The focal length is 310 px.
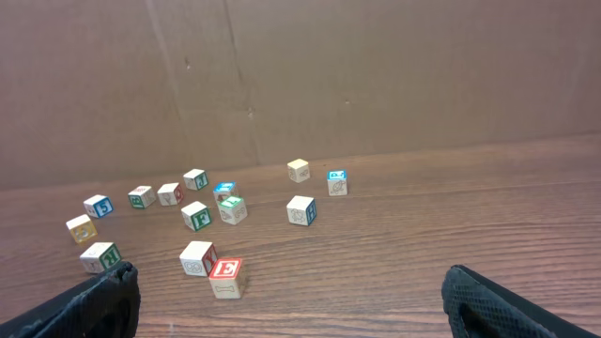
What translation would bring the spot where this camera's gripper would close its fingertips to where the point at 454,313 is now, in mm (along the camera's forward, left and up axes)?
(-6, -46, -8)

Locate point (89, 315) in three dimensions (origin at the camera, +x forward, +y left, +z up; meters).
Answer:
(0.072, 0.049, -0.035)

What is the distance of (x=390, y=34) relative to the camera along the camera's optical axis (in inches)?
20.32

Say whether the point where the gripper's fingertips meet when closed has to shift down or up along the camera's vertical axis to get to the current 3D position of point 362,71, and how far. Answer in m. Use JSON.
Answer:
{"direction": "up", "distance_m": 0.208}

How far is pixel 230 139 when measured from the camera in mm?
632

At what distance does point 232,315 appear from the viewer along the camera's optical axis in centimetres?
31.3

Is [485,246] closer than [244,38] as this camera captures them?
Yes

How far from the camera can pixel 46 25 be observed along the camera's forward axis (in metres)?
0.571

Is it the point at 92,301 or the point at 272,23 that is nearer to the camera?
the point at 92,301

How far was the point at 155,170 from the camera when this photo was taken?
68.8 centimetres

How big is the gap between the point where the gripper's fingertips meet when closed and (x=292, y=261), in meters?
0.290

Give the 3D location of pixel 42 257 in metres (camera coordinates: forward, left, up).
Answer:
(0.455, 0.385, -0.136)

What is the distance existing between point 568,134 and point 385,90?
0.347 meters

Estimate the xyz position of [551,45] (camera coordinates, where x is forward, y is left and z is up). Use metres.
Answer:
(0.496, -0.418, 0.201)

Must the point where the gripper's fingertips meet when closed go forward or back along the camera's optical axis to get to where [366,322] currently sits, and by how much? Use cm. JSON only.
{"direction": "forward", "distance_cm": 19.0}

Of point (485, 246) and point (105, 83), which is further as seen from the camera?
point (105, 83)

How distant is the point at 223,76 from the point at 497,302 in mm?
578

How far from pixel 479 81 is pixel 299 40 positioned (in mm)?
325

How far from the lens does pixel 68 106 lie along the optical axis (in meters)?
0.643

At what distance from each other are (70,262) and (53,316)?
1.566 feet

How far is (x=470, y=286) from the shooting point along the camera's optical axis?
0.266ft

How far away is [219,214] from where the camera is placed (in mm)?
497

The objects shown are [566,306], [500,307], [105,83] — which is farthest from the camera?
[105,83]

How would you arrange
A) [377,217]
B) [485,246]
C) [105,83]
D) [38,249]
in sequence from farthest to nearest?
[105,83]
[38,249]
[377,217]
[485,246]

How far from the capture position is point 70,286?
0.388m

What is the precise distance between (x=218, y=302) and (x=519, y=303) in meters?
0.319

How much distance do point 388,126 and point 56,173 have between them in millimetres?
773
